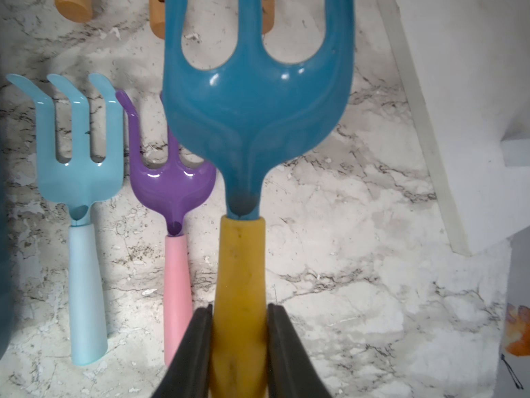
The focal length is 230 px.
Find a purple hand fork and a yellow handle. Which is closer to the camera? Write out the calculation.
Purple hand fork: pixel (171, 189), depth ≈ 19.1 cm
Yellow handle: pixel (239, 335), depth ≈ 7.3 cm
Compare the depths: 7.3 < 19.1
Answer: yellow handle
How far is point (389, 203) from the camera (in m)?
0.224
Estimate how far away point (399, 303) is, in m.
0.234
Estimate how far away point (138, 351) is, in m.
0.206
